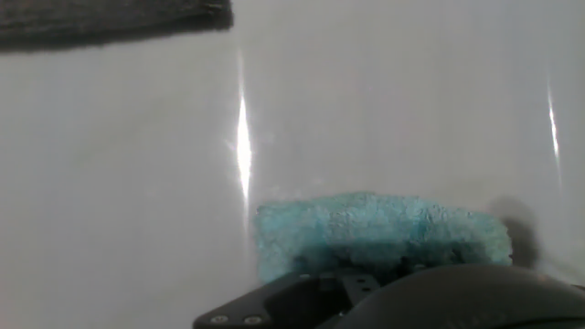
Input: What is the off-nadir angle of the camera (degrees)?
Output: about 6 degrees
